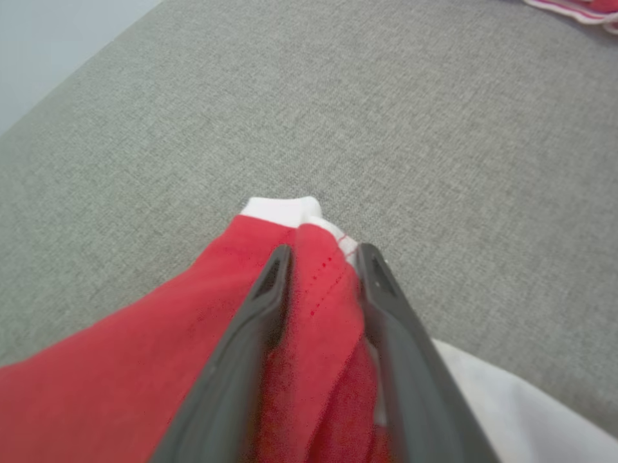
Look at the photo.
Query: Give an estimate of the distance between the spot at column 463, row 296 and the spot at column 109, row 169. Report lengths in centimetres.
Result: About 16.5 centimetres, straight-line.
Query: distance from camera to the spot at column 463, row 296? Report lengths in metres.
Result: 0.102 metres, roughly.
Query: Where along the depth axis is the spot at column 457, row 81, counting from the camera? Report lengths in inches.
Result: Close to 5.5 inches.
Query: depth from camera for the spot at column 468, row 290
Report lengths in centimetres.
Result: I'd say 10.2 centimetres.
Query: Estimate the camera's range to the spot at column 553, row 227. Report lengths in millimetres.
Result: Estimated at 108 millimetres.
